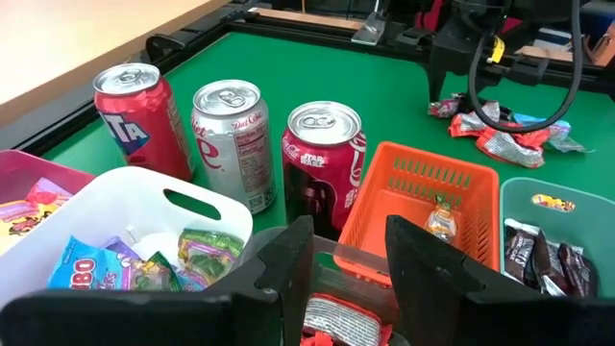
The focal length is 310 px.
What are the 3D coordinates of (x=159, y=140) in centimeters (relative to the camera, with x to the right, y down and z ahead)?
(-14.2, -3.3, 29.1)

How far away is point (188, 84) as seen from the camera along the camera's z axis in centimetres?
51.3

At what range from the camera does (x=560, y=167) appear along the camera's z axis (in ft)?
1.256

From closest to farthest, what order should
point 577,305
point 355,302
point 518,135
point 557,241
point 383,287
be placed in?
point 577,305 → point 383,287 → point 355,302 → point 557,241 → point 518,135

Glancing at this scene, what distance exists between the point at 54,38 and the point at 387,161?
66.6 centimetres

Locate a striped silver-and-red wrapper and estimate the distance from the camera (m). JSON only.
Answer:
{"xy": [335, 317], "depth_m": 0.222}

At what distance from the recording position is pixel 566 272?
255 millimetres

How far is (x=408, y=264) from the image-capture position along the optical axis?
0.082 metres

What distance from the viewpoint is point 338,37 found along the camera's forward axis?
64.0 cm

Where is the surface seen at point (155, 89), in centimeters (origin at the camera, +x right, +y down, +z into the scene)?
(-13.6, -7.6, 27.1)

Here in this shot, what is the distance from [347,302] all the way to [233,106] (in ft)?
0.576

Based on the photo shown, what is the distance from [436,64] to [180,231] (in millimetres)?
327

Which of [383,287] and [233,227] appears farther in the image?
[233,227]

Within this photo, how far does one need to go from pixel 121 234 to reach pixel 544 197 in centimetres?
38.2

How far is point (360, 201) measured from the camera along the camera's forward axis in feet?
0.865

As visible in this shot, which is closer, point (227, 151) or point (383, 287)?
point (383, 287)

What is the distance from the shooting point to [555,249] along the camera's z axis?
0.902 feet

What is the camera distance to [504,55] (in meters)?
0.361
